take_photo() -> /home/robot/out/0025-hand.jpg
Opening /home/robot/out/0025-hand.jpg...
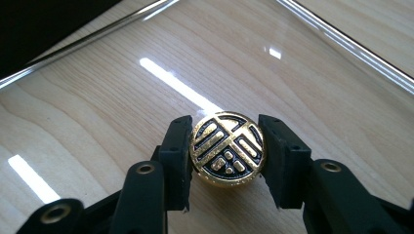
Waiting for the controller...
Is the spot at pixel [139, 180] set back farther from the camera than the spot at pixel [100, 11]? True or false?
False
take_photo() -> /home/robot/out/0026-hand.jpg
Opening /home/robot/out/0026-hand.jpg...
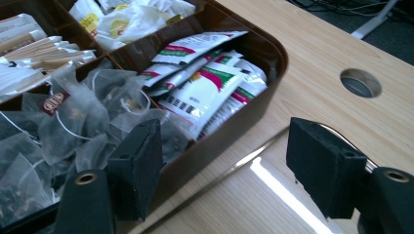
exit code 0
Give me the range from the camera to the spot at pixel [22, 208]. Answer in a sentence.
The spot at pixel [22, 208] appears at a camera distance of 4.8 in.
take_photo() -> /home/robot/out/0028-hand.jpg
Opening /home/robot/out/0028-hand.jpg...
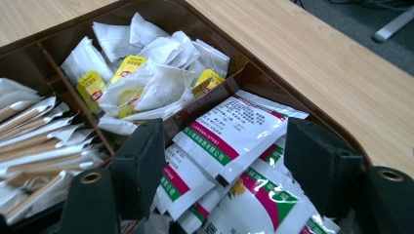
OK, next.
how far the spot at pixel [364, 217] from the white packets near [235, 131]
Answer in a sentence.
The distance separating the spot at pixel [364, 217] and the white packets near [235, 131] is roughly 3.8 in.
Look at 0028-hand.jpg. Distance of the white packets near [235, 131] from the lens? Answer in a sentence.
From where the picture was taken, the white packets near [235, 131] are about 6.1 in away.
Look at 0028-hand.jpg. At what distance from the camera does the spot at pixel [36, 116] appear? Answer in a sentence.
The distance from the camera to the spot at pixel [36, 116] is 6.5 in.
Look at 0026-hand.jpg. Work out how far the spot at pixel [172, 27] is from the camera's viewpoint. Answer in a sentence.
The spot at pixel [172, 27] is at a depth of 8.9 in.
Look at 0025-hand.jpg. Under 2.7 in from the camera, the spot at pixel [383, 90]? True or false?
False
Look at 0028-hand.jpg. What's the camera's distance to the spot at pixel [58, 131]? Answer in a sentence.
The camera's distance to the spot at pixel [58, 131] comes out to 6.1 in.
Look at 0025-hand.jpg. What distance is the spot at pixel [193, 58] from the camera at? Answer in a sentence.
The spot at pixel [193, 58] appears at a camera distance of 5.9 in.
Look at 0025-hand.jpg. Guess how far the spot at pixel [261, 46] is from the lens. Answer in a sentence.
The distance between the lens and the spot at pixel [261, 46] is 6.1 in.
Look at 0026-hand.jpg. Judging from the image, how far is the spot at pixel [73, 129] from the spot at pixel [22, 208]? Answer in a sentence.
The estimated distance from the spot at pixel [22, 208] to the spot at pixel [73, 129] is 2.0 in.
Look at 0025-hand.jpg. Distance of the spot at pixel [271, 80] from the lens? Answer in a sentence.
The spot at pixel [271, 80] is at a depth of 5.7 in.
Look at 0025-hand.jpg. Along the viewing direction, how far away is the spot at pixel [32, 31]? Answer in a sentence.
The distance from the camera to the spot at pixel [32, 31] is 5.1 in.
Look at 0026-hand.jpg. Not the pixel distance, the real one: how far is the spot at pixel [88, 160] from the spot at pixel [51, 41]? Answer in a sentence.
Between the spot at pixel [88, 160] and the spot at pixel [51, 41], the distance is 6.4 in.
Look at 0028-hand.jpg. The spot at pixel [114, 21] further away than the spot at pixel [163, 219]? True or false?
True
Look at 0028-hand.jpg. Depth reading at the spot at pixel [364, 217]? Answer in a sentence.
Along the camera's viewing axis, the spot at pixel [364, 217] is 2.5 in out.
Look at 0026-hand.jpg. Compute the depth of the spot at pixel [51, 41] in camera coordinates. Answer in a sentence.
The distance between the lens and the spot at pixel [51, 41] is 8.7 in.
